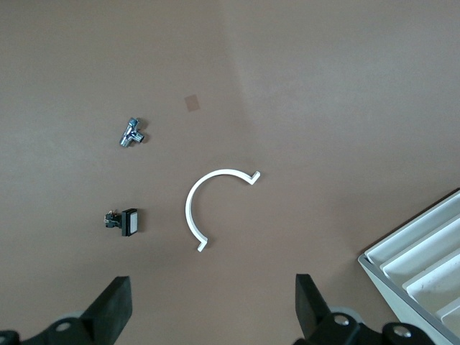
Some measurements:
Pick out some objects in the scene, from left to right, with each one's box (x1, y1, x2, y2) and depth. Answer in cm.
- black electrical component: [104, 208, 138, 236]; 54.8 cm
- white curved plastic part: [185, 169, 261, 252]; 55.2 cm
- white compartment tray: [359, 189, 460, 344]; 49.7 cm

